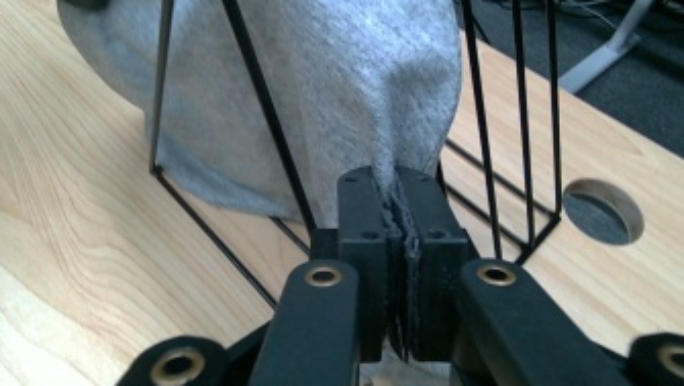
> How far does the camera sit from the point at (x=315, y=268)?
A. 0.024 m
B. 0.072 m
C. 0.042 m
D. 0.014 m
B
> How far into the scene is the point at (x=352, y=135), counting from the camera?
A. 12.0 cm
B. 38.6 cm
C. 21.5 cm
A
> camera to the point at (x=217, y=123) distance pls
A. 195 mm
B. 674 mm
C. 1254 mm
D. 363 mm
A
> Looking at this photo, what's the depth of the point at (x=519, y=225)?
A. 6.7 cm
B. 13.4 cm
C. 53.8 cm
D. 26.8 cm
D
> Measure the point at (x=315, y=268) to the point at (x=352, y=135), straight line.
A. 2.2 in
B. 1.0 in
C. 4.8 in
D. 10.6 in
A
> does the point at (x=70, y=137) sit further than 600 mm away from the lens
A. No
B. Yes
A
